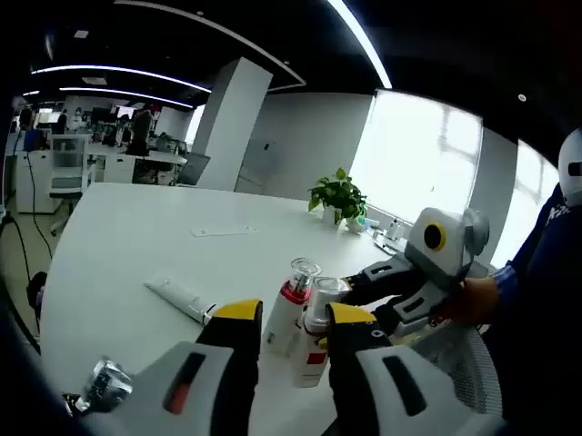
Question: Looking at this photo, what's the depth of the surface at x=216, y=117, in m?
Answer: Around 2.438 meters.

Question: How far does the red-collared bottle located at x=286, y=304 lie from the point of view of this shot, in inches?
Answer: Looks like 9.3 inches.

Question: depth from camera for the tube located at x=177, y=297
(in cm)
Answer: About 27.2 centimeters from the camera.

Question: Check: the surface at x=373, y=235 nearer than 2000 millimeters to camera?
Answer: yes

